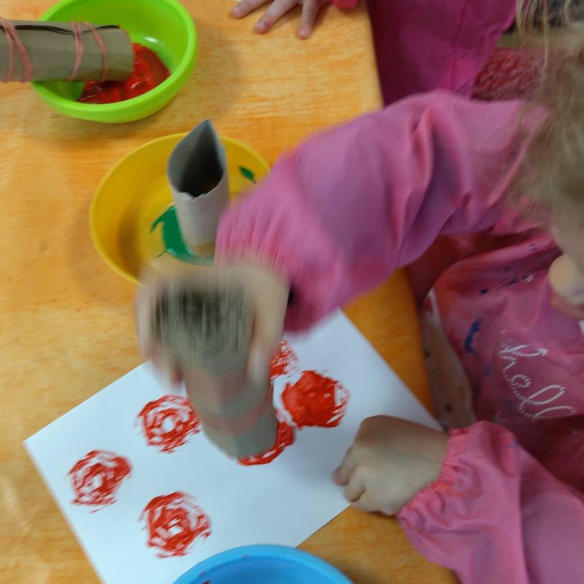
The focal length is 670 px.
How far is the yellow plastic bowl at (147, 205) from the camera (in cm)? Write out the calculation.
Opposite edges: (234, 139), (126, 279)
Actual span ≈ 16.9 cm
Span in the image = √((234 − 126)² + (279 − 139)²) = 177 px
Depth = focal length × actual span ÷ span in the image = 670 × 16.9 ÷ 177 = 64.0 cm
